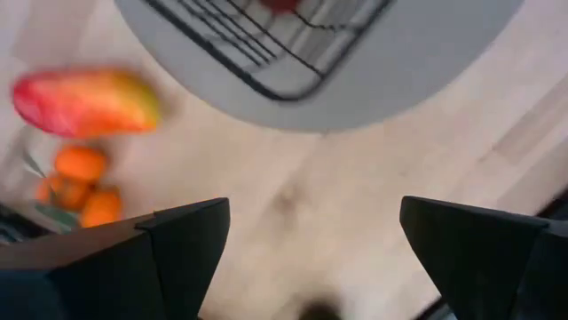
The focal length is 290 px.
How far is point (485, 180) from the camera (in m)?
0.296
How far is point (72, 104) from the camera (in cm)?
23.3
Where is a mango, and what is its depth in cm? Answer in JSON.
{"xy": [87, 102], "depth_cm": 23.3}
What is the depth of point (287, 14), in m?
0.255
